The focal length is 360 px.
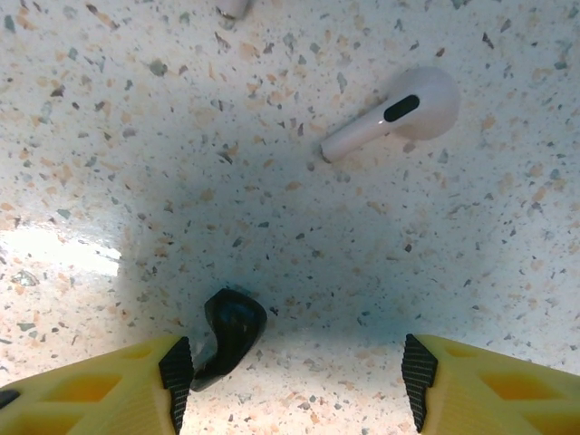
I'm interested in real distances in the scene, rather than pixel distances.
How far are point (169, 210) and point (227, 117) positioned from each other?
27 millimetres

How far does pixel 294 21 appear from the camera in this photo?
7.9 cm

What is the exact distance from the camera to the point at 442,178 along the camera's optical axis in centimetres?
9.3

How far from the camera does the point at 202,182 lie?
87 millimetres

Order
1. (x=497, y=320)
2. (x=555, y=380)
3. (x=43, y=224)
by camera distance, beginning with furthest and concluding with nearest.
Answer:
(x=497, y=320) → (x=43, y=224) → (x=555, y=380)

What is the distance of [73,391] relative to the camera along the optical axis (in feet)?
0.225

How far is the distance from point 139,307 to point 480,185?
97 mm

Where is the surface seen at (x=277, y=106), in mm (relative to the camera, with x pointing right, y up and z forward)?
(-3, 27, 84)

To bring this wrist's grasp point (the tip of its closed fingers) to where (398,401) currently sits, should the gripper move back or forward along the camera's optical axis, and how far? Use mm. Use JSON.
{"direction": "forward", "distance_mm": 18}

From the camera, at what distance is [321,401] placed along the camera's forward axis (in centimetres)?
10.8

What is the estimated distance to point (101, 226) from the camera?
0.287ft

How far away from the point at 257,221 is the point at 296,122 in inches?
1.04

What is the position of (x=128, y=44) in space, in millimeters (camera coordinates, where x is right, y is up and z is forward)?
(-36, 39, 77)

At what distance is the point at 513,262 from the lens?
0.101 m

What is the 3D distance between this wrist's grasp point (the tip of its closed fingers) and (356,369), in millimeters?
24

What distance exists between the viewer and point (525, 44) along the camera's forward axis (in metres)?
0.086

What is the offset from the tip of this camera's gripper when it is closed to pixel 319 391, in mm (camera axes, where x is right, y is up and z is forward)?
(7, -17, 14)

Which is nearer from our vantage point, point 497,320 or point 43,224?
point 43,224

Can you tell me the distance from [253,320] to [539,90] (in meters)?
0.093

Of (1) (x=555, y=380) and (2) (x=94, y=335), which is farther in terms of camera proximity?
(2) (x=94, y=335)

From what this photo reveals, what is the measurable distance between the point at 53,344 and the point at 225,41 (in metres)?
0.090

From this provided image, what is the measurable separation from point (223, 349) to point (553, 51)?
111 mm

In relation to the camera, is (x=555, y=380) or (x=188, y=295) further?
(x=188, y=295)

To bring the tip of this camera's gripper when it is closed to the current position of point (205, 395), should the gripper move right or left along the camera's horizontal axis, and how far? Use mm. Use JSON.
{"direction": "left", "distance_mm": 27}

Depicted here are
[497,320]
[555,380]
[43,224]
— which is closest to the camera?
[555,380]

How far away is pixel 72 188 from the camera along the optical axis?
0.277 ft

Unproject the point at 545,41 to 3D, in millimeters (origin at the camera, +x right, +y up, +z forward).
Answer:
(62, 44, 86)
